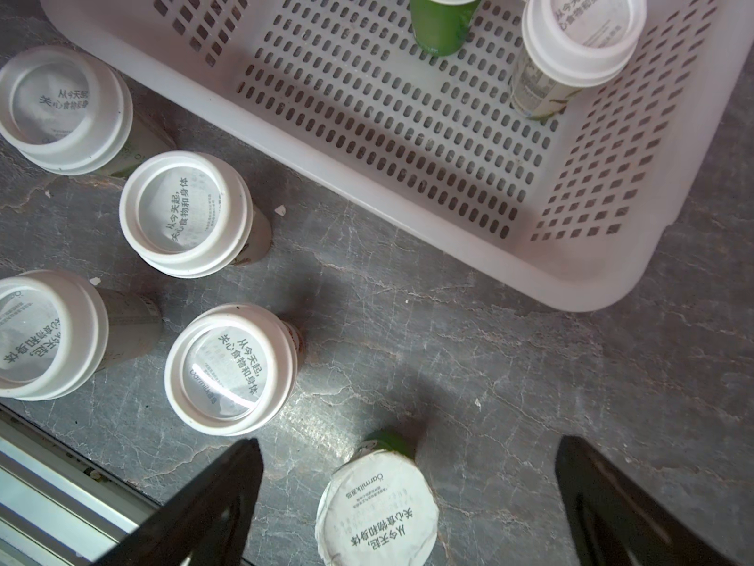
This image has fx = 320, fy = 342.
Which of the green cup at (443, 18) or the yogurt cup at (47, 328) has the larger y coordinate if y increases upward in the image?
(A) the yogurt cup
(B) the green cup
B

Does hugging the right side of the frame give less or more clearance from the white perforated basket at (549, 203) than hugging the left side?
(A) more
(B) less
B

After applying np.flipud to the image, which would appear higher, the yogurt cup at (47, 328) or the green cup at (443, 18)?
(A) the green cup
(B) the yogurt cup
B

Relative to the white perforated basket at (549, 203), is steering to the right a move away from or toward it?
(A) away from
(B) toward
B

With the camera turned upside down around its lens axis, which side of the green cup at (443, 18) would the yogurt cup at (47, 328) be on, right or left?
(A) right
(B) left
A

